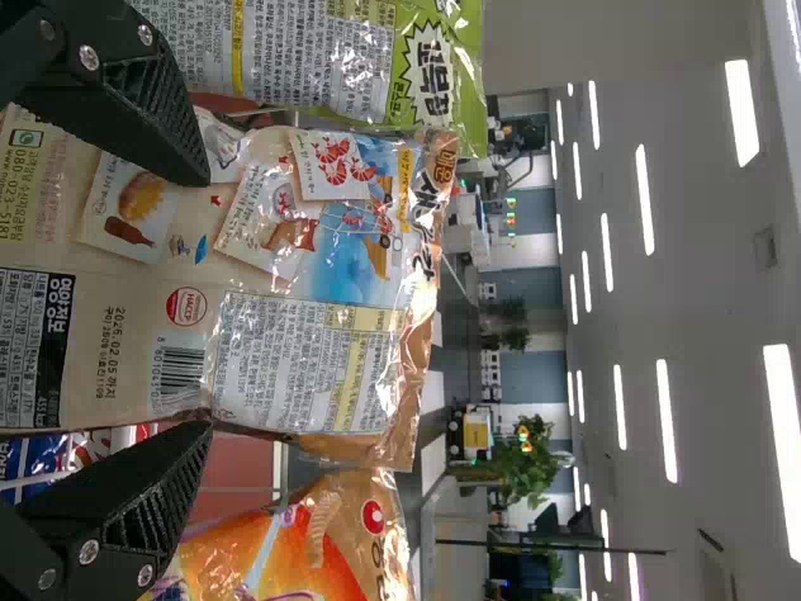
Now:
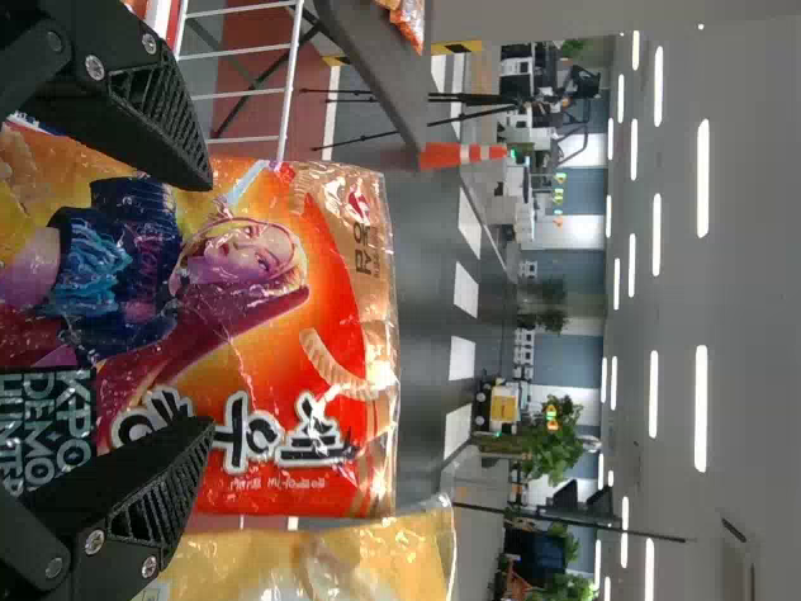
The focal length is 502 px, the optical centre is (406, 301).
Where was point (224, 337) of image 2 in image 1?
out of view
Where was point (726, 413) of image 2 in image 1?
[691, 424]
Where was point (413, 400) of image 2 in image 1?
hidden
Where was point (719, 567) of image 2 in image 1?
[700, 576]
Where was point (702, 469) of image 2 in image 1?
[674, 480]
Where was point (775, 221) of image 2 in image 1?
[715, 239]
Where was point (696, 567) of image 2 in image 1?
[678, 577]
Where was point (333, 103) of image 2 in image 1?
hidden
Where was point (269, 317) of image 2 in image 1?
out of view
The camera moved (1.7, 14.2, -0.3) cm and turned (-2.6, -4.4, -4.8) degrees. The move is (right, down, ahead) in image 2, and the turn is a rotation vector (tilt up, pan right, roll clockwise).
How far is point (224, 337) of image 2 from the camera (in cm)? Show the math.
In image 1: out of view, so can't triangulate
Estimated depth ~ 19.2 cm
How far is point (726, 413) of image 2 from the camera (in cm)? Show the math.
In image 1: (691, 424)
Lens distortion: small
With the camera's turn undone = (691, 424) rotated by (2.6, 4.4, 4.8) degrees = (730, 431)
Disparity in y = 431 - 413 = 18 px
Pixels from centre = 431 - 301 = 130 px
Depth = (focal length * move down - pixels from centre * move ahead) / disparity = (502 * 14.2 - 130 * (-0.3)) / 18 = (7128.4 - (-39)) / 18 = 7167.4 / 18 = 398.2 cm
